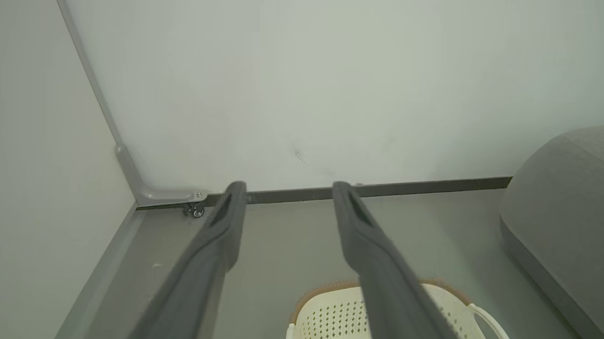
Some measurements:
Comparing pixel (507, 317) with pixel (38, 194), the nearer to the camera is pixel (38, 194).
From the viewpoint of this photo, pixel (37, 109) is 0.504 m away.
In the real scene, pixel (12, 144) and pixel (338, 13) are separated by 0.716 m, point to point.
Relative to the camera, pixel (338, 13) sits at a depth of 0.630 m.
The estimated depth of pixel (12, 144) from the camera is 0.445 m.
